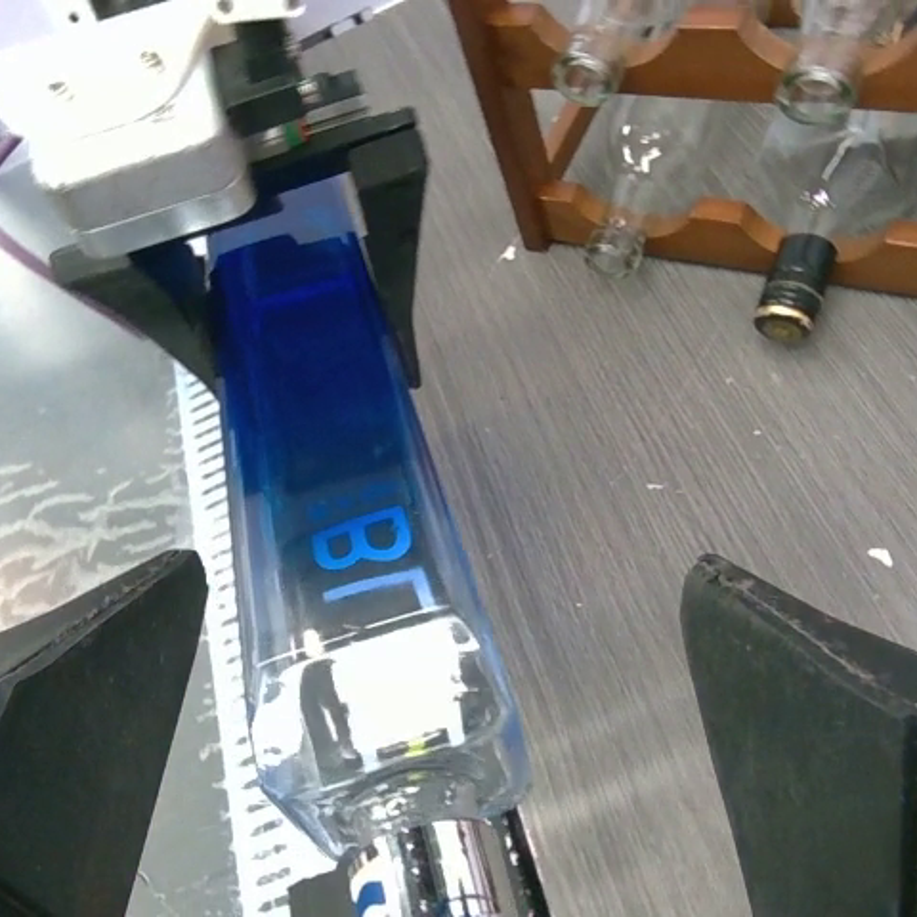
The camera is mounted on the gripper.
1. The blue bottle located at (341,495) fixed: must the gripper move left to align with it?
Yes
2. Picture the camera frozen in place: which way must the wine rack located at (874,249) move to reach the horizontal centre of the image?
left
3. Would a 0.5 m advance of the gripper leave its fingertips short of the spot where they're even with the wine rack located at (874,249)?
No
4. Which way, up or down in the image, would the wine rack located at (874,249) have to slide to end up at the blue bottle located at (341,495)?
down
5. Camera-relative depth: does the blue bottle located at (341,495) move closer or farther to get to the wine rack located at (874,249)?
farther
